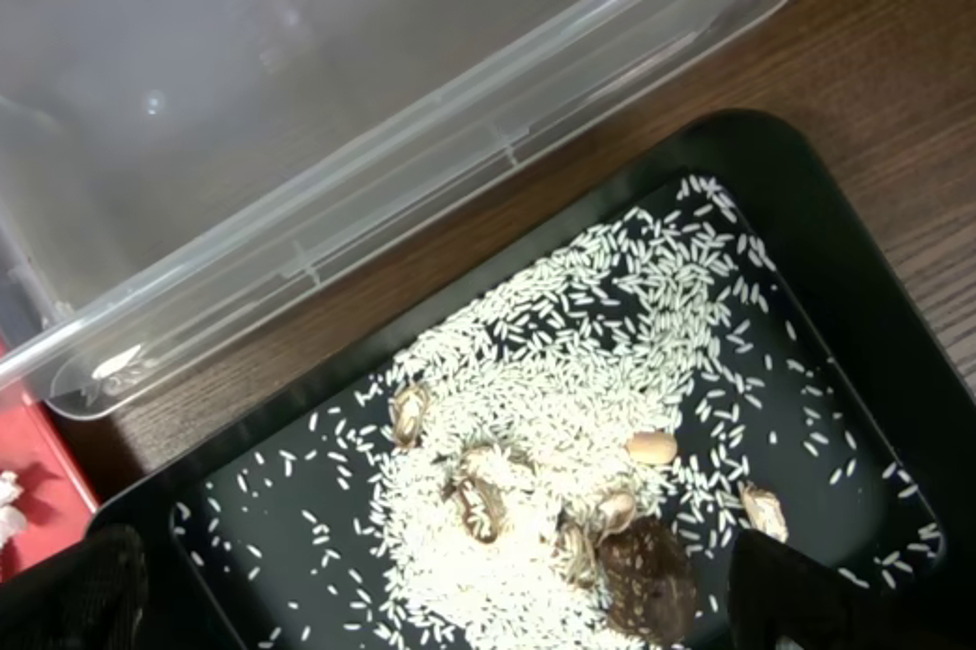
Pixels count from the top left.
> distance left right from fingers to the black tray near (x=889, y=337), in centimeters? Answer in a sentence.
Taken left-right from the claw, the black tray near (x=889, y=337) is located 14.0 cm right.
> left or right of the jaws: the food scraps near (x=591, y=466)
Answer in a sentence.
To center on the food scraps near (x=591, y=466), the arm must translate right.
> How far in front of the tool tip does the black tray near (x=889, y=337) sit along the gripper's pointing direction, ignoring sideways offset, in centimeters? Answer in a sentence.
Counting only the direction the gripper points, the black tray near (x=889, y=337) is ahead of the jaw tips by 9.8 cm.
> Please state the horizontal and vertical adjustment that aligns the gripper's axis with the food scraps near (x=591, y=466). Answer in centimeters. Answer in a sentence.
The in-plane displacement from the gripper axis to the food scraps near (x=591, y=466) amounts to 5.7 cm right and 6.4 cm down.
